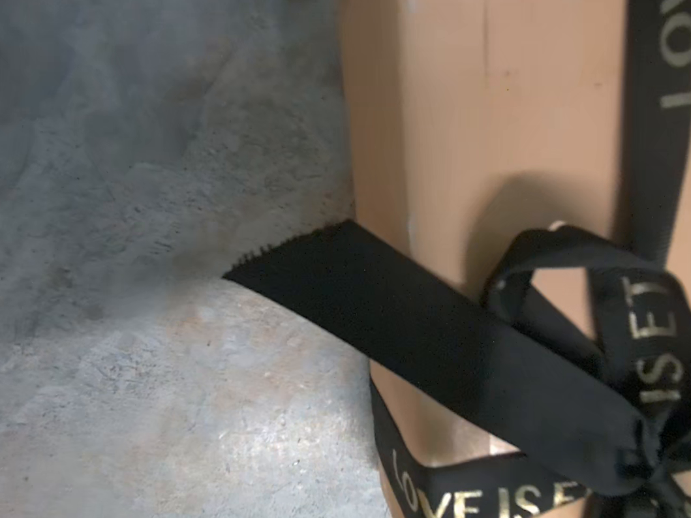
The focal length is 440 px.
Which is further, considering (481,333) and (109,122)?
(109,122)

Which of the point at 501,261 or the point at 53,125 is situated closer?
the point at 501,261

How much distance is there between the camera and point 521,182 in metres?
0.104

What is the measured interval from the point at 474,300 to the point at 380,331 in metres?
0.024

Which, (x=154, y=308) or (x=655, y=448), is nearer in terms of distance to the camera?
(x=655, y=448)

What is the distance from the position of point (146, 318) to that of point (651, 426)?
15.8cm

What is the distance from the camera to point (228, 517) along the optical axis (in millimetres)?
168

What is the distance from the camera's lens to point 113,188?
0.147 meters

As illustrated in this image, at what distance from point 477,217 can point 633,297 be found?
46 mm

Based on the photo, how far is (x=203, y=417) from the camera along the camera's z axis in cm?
16.1

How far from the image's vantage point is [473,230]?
0.103 metres

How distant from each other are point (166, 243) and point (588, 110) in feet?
0.422

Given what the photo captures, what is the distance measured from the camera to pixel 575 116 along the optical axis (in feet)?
0.342

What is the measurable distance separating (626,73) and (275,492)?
0.569 ft

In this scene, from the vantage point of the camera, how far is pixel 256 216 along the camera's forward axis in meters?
0.156

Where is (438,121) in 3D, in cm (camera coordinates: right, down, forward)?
(2.1, -2.7, 9.9)

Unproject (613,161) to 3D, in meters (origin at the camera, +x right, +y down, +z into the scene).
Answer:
(0.067, -0.023, 0.108)

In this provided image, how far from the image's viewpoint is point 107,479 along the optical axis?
15.8 cm

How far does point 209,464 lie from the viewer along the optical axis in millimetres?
164

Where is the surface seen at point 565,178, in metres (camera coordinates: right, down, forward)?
(0.054, -0.018, 0.106)
